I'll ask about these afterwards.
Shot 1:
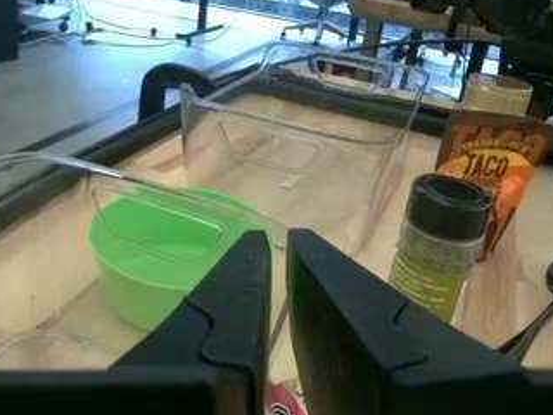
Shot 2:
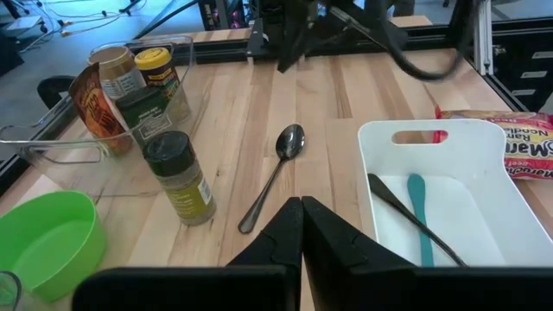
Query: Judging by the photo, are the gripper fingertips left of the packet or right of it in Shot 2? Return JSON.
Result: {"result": "left"}
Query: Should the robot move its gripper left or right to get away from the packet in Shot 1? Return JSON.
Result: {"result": "left"}
